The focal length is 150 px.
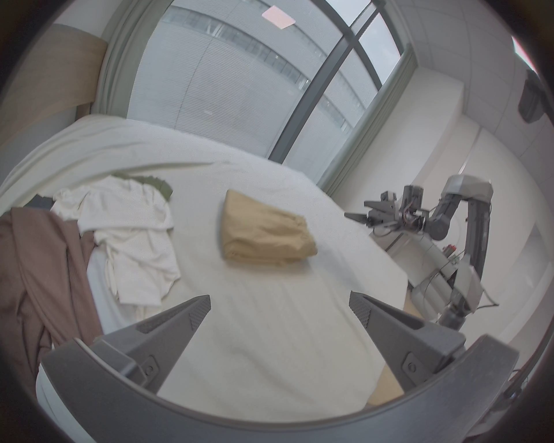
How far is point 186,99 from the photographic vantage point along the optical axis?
0.782 meters

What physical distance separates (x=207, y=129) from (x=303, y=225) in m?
1.140

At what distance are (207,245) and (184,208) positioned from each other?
0.125 m

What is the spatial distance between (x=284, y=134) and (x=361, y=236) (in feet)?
3.858

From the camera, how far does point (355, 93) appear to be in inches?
50.17

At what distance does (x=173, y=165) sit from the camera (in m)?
0.440

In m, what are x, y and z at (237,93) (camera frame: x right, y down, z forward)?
(-0.307, -1.023, 0.934)

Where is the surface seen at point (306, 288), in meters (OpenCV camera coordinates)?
(0.073, 0.162, 0.342)

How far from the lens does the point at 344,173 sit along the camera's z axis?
1.871 meters

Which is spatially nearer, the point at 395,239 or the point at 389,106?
the point at 389,106

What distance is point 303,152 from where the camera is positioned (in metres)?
1.562

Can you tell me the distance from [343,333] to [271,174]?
89.1 centimetres

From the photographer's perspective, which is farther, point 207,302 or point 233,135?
point 233,135

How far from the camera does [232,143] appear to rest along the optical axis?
47.46 inches

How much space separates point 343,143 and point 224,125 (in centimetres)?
142.8

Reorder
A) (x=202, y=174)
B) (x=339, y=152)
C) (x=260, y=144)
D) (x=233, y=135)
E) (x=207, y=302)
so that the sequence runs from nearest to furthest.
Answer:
(x=207, y=302)
(x=202, y=174)
(x=233, y=135)
(x=260, y=144)
(x=339, y=152)

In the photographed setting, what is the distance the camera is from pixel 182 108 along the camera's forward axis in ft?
2.631

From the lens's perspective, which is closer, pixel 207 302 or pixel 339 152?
pixel 207 302

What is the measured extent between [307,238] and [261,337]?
0.848 feet

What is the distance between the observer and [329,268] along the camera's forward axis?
45.3 centimetres

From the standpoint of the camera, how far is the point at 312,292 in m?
0.341

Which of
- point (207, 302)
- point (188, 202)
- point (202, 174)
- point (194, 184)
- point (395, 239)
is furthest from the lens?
point (395, 239)

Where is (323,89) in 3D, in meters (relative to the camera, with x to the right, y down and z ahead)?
(0.428, -1.225, 1.060)
